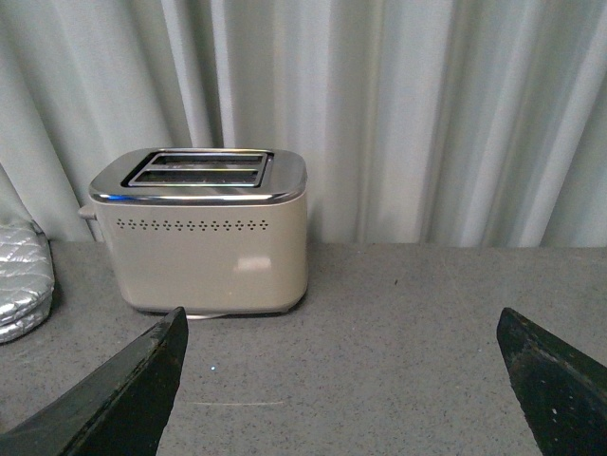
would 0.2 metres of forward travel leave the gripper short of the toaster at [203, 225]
Yep

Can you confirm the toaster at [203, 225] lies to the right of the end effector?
Nope

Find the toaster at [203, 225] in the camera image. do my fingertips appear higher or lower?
Lower

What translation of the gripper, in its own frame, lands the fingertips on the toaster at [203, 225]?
0.119 metres left, 0.131 metres down, 0.286 metres forward

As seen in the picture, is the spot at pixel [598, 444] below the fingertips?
Yep

